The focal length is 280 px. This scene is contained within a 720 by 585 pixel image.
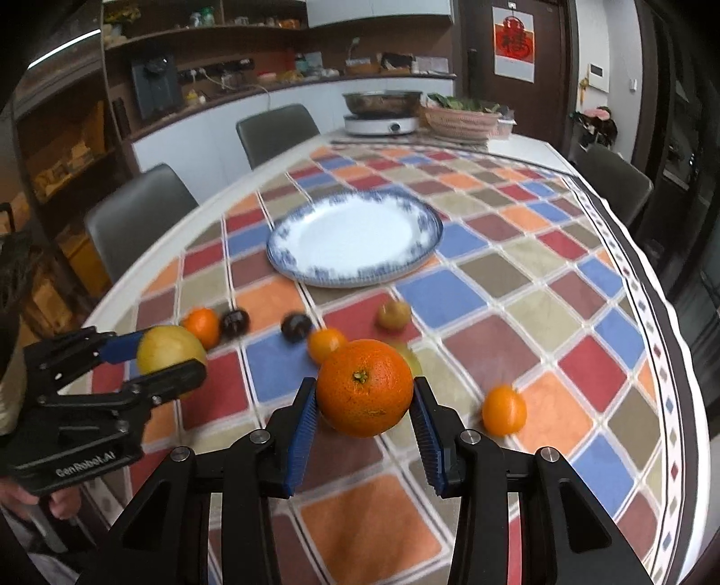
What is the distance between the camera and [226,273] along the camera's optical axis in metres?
0.312

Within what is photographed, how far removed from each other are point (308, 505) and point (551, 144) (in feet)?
8.720

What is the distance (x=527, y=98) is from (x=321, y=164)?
2133 mm

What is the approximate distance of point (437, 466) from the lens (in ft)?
0.226

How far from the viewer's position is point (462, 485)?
63 mm

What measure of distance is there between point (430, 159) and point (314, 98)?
4.785 ft

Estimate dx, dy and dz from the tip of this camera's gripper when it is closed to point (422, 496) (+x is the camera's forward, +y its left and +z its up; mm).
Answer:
(13, -35, -80)

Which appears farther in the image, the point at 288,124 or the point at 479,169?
the point at 288,124

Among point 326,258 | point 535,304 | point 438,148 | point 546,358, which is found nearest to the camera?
point 546,358

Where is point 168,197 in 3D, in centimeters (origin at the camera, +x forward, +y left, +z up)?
(67.7, 63.5, 36.3)

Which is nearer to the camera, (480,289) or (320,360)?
(320,360)

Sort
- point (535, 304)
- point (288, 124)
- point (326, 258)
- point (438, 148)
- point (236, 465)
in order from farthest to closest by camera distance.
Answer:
point (288, 124) → point (438, 148) → point (326, 258) → point (535, 304) → point (236, 465)

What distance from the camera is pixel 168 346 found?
12.9 cm

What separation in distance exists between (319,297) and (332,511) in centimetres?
19.0

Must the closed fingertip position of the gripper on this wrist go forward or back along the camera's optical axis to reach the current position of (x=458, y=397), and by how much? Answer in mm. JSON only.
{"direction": "forward", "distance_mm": 58}

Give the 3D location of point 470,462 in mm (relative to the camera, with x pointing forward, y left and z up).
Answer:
(68, -31, -44)

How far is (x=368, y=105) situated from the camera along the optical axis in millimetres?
669

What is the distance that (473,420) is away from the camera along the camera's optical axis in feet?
0.569

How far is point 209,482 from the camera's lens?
6.1 cm

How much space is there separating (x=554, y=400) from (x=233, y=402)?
10.06 inches

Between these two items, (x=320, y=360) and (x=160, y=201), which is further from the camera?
(x=160, y=201)

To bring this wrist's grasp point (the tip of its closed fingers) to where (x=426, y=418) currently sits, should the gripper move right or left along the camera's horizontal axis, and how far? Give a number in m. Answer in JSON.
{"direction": "right", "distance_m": 0.020}

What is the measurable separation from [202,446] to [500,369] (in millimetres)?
243

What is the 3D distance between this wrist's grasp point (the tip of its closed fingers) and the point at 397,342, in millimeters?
100

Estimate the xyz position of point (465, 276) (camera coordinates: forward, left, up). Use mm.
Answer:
(275, -105, 36)

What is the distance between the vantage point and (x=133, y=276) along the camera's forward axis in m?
0.347

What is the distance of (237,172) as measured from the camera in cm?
110.1
